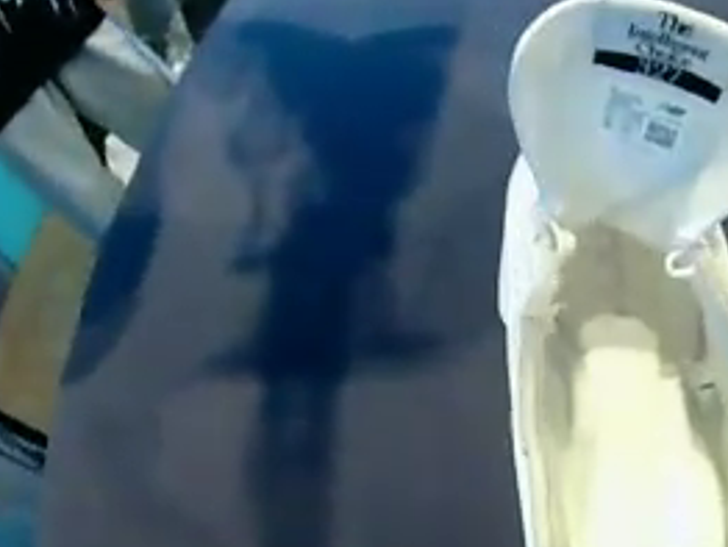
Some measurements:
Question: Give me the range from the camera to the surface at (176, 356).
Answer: Approximately 0.362 meters

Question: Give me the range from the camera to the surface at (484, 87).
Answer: Approximately 0.401 meters

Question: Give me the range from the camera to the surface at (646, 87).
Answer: Approximately 0.138 meters

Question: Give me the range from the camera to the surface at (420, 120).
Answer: Approximately 0.400 meters

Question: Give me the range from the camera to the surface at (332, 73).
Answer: Approximately 0.485 meters

